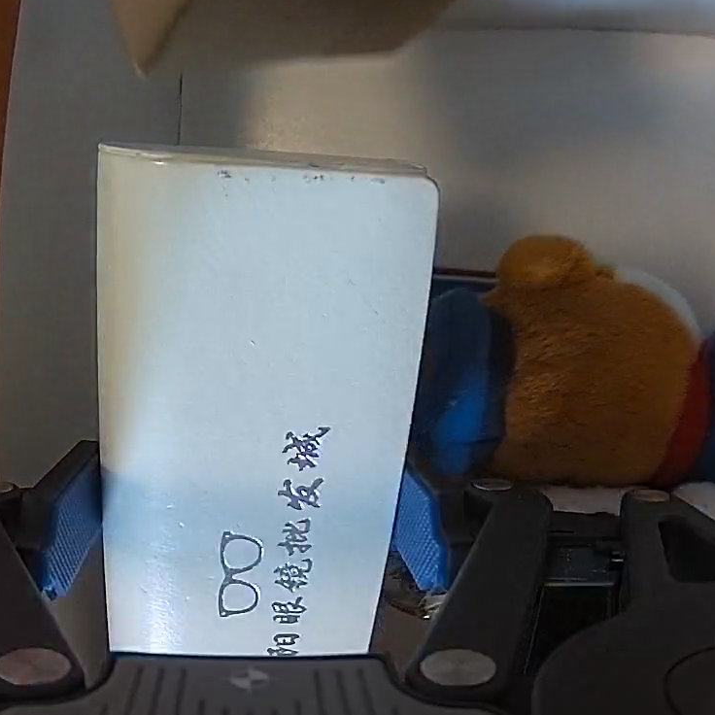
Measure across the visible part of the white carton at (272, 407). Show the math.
Real span ≈ 4.8 cm
Endpoints: (98, 397), (411, 416)
Span in pixels = √((411 - 98)² + (416 - 397)²) = 314 px
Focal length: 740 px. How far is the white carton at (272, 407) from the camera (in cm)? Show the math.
Depth = focal length × real span / span in pixels = 740 × 4.8 / 314 = 11.3 cm
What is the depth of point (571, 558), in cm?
8.5
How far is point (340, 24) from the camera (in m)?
0.068
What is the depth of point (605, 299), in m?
0.139
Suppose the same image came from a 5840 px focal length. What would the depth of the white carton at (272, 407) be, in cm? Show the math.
Depth = focal length × real span / span in pixels = 5840 × 4.8 / 314 = 89.3 cm
